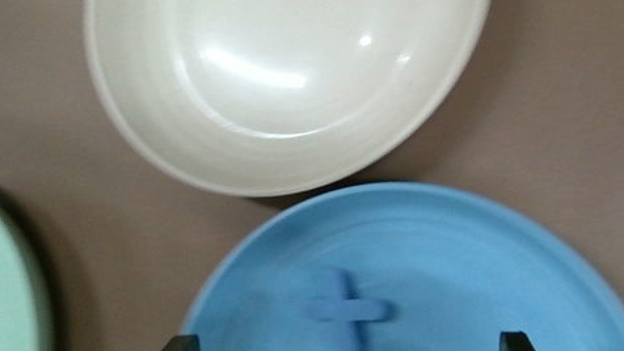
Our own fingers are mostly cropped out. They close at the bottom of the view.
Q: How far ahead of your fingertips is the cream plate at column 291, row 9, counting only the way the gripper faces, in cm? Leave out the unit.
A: 10.6
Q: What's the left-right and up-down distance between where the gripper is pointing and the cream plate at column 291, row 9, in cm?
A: left: 3.5 and up: 12.2
